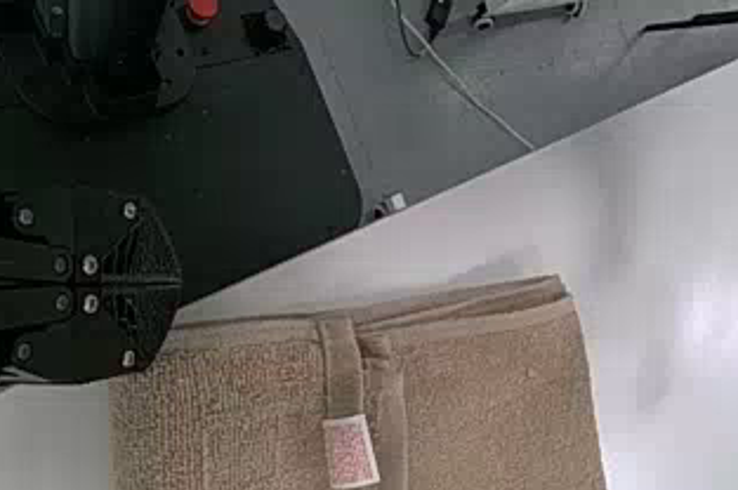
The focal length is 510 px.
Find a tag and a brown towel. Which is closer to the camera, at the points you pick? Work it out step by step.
Tag: at (345, 429), depth ~ 21.7 cm
Brown towel: at (456, 363), depth ~ 27.6 cm
Compare the depths: 21.7 < 27.6
Answer: tag
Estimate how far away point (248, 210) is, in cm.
73.9
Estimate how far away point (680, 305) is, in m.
0.42
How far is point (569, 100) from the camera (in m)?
1.64
